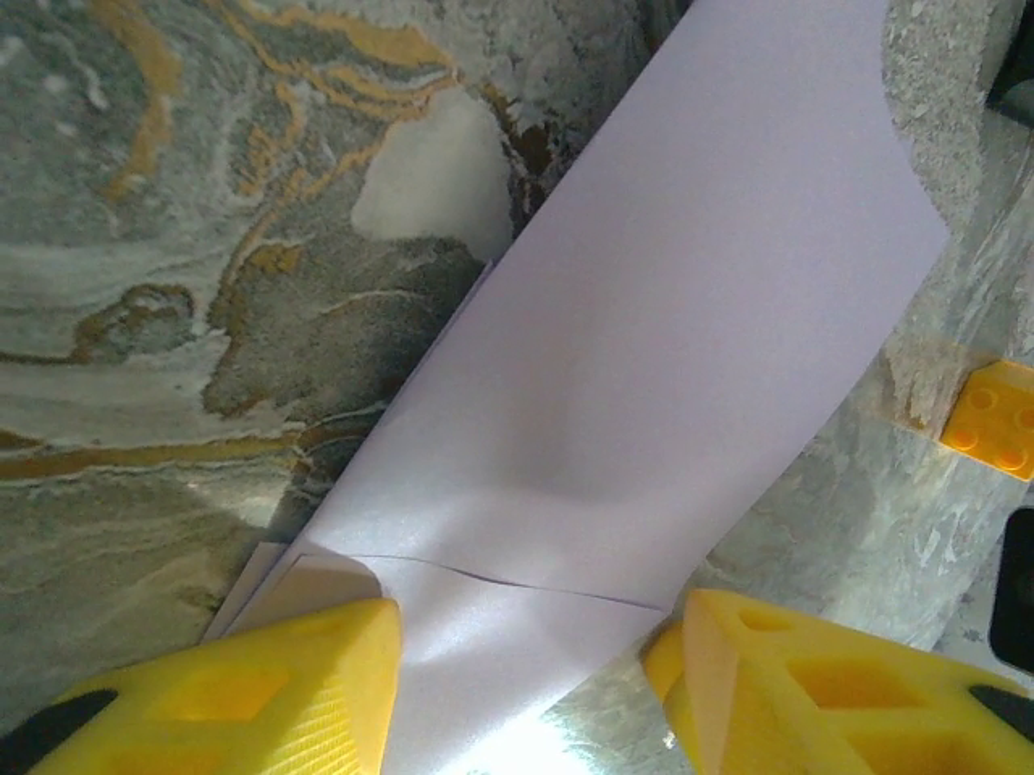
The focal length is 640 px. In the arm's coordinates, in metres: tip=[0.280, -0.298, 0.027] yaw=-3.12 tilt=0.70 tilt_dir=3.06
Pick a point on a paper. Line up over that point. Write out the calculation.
Paper: at (679, 323)
Spot straight below the gripper: (491, 585)
Offset right in the picture ~ 0.038 m
Offset up in the picture ~ 0.034 m
Picture right, in the arm's axes = (cos(yaw), sin(yaw)) = (cos(-3.12), sin(-3.12)) = (-1.000, -0.022)
Picture up, in the arm's axes = (-sin(yaw), cos(yaw)) = (0.022, -1.000)
Move = offset right * picture right + offset up * picture up = 0.038 * (-1.000, -0.022) + 0.034 * (0.022, -1.000) = (-0.037, -0.035) m
Target = tip + move = (0.280, -0.298) + (-0.037, -0.035) = (0.243, -0.333) m
Length of the move = sqrt((-0.037)**2 + (-0.035)**2) = 0.051 m
Lined up before the move (within 0.02 m)? 0.051 >= 0.02, so no
